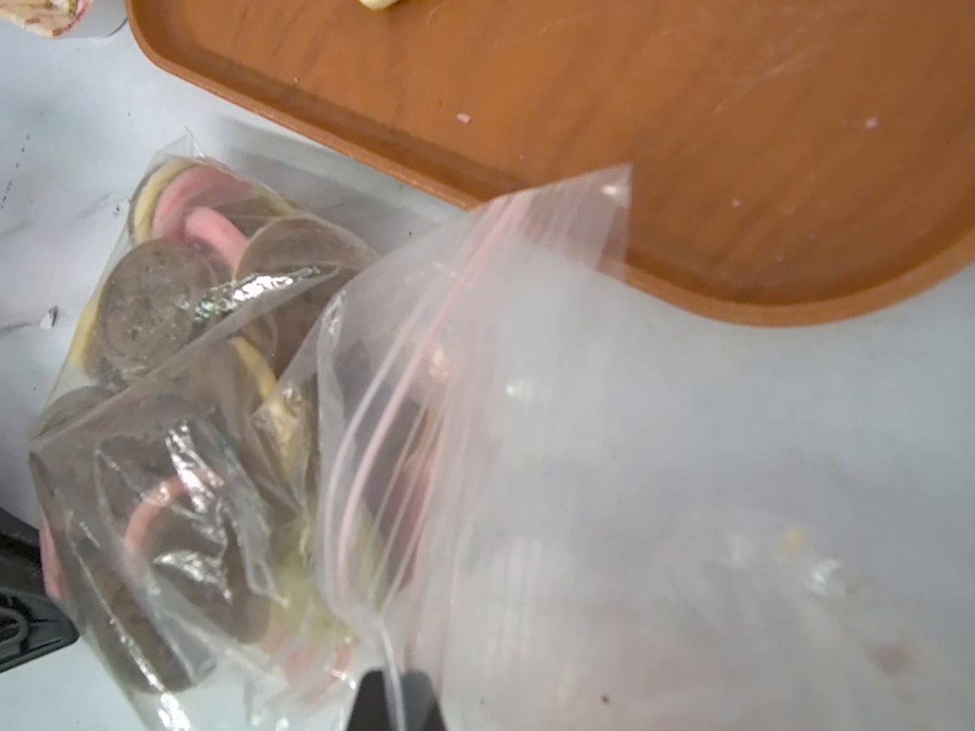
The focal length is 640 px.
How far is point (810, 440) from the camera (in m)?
0.112
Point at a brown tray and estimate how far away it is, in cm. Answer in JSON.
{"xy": [826, 14], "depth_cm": 11.1}
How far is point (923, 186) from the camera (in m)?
0.103
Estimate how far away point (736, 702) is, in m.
0.117
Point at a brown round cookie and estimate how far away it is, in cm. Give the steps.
Position in the image: (145, 317)
Edge pixels: (117, 380), (179, 242)
Apparent span = √((179 − 117)² + (380 − 242)²) = 151 px
True span ≈ 3.2 cm
Depth = focal length × true span ÷ apparent span = 640 × 3.2 ÷ 151 = 13.6 cm
